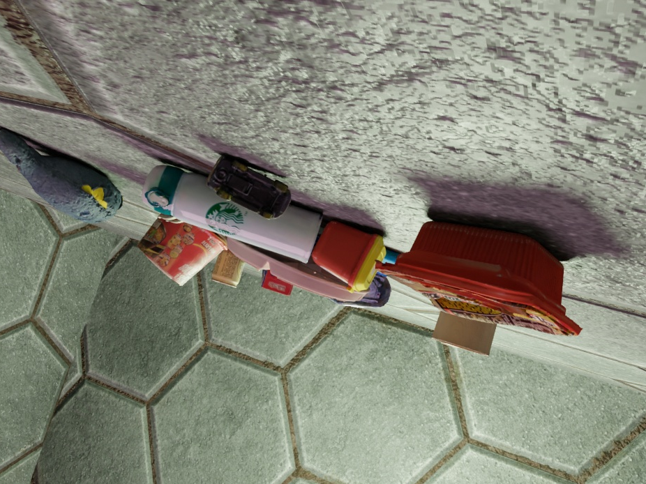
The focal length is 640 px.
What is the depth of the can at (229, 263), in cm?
132.0
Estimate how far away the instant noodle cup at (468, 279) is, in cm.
64.1
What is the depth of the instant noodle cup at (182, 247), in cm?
113.8
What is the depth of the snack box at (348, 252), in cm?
83.9
